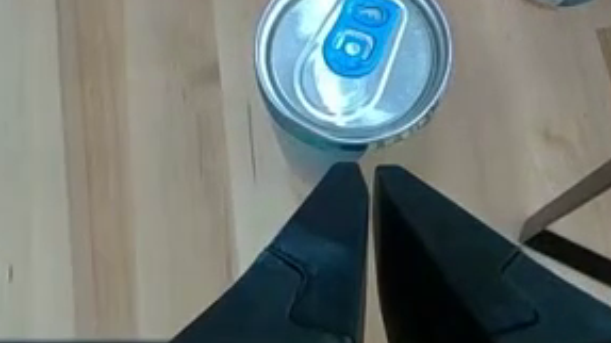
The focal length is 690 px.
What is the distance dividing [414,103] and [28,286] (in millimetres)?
205

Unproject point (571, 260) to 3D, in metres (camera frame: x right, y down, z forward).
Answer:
(0.111, 0.037, 0.294)

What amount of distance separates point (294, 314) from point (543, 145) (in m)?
0.265

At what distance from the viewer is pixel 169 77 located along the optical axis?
12.69 inches

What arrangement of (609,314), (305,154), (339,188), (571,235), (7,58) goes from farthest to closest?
(7,58) > (571,235) > (305,154) > (339,188) > (609,314)

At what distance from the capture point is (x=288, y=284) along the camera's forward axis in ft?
0.228

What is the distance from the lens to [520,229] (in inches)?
11.78

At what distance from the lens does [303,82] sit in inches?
7.05

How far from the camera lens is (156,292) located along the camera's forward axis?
0.301 meters

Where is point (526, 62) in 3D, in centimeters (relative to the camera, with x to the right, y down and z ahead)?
(10.2, -5.0, 31.5)

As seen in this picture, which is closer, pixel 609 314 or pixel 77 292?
pixel 609 314

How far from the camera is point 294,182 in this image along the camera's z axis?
1.013 ft

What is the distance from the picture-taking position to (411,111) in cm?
17.7

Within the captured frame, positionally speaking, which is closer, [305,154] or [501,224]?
[305,154]

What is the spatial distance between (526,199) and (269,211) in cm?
11.2

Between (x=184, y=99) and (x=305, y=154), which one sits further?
(x=184, y=99)

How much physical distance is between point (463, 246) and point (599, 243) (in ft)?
0.798

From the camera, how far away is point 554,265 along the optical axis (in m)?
0.295

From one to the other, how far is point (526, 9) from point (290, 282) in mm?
286

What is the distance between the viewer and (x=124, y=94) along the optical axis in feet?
1.055

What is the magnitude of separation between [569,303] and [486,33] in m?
0.272

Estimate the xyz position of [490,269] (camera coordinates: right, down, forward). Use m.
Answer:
(0.019, 0.010, 0.072)

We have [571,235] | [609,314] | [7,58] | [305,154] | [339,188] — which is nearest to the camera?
[609,314]
